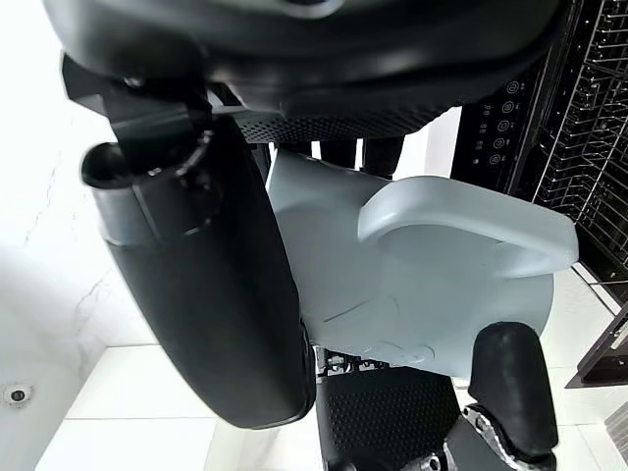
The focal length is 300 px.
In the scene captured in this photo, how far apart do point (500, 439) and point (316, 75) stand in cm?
11.5

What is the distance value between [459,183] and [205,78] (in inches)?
2.54

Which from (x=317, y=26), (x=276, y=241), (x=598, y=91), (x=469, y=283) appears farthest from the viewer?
(x=598, y=91)

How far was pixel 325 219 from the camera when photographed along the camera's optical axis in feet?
0.30

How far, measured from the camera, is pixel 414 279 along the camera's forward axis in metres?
0.10

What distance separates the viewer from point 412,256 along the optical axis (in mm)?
94

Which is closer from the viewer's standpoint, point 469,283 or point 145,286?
point 145,286

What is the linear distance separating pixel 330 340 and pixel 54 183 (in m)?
1.24

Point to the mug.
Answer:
[412, 295]

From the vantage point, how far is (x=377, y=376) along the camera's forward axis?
0.551 ft

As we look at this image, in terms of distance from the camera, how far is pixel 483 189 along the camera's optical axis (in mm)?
80

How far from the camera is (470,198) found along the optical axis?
0.254 feet

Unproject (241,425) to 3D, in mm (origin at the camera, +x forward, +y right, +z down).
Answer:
(88, -21, 54)

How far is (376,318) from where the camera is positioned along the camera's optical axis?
0.10 m

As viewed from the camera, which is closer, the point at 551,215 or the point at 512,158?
the point at 551,215

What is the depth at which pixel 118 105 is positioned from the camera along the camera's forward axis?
0.05 metres

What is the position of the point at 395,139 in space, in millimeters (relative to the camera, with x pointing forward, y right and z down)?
(114, 32, -40)

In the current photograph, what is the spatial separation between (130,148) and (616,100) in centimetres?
64.0
